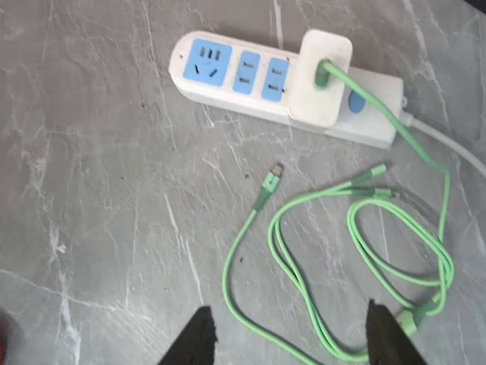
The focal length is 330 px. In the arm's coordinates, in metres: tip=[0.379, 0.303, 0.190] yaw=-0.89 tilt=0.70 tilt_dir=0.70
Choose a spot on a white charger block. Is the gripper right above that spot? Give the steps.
White charger block: pixel (313, 103)
Going straight down, the gripper lands at: (296, 259)
Error right in the image ≈ 0.009 m
Error up in the image ≈ 0.093 m
Image right, in the arm's axes = (cos(yaw), sin(yaw)) = (cos(-0.89), sin(-0.89)) = (0.629, -0.777)
Image up, in the arm's axes = (-sin(yaw), cos(yaw)) = (0.777, 0.629)
Move = error right * image right + error up * image up = 0.009 * (0.629, -0.777) + 0.093 * (0.777, 0.629) = (0.078, 0.052) m
Target = tip + move = (0.379, 0.303) + (0.078, 0.052) = (0.457, 0.355) m
Length of the move = sqrt(0.078^2 + 0.052^2) = 0.094 m
Lined up (within 0.02 m)? 0.094 >= 0.02, so no
